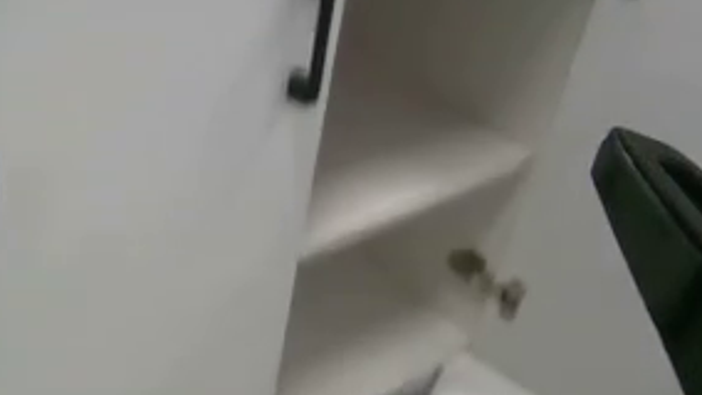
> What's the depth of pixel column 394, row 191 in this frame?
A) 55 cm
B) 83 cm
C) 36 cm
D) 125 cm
B
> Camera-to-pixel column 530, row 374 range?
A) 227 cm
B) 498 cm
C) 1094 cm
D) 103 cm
D
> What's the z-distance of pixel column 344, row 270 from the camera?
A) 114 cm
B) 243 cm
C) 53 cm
A
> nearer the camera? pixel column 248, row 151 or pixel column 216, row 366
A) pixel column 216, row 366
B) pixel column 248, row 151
B
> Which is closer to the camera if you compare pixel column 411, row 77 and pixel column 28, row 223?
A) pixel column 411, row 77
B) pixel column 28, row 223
B
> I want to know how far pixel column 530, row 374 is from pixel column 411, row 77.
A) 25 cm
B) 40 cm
B
